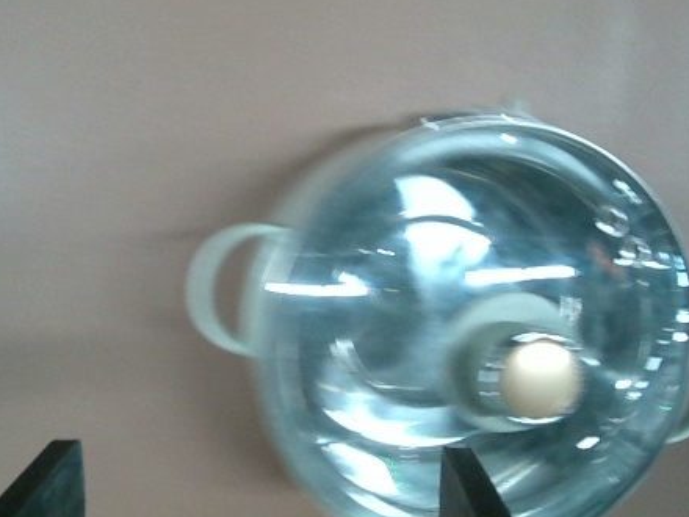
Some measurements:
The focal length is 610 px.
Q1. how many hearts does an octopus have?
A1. three hearts

Q2. closest to cam between the pot at (483, 367) and the point at (119, 365)?
A2. The pot at (483, 367)

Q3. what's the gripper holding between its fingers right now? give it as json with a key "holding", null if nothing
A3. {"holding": null}

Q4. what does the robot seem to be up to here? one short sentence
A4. it seems to be moving over a covered pot, maybe to lift the lid.

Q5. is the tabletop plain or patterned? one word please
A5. plain

